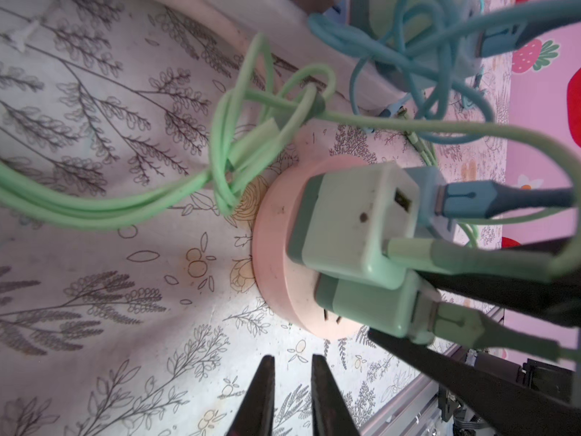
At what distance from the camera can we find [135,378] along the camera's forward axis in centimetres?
10.0

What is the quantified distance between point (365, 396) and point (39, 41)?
0.918ft

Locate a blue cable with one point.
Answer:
[408,56]

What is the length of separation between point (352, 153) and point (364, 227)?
0.116 m

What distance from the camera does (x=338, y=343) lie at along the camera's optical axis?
183 mm

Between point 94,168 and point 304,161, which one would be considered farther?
point 304,161

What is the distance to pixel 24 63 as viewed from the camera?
81 mm

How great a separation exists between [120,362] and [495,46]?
0.224 meters

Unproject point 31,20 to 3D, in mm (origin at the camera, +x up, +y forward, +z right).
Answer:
(59, 82, -82)

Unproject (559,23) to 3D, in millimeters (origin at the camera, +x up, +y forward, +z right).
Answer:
(82, 112, 121)

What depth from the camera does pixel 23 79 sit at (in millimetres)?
81

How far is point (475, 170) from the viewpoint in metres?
0.388

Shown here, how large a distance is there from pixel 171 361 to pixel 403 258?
10.7 cm

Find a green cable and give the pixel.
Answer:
(107, 204)

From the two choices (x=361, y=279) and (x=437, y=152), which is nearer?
(x=361, y=279)

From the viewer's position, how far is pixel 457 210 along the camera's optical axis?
98mm

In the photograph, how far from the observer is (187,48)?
11.2 cm

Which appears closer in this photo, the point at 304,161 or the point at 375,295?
the point at 375,295

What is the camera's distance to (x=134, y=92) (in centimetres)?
9.9
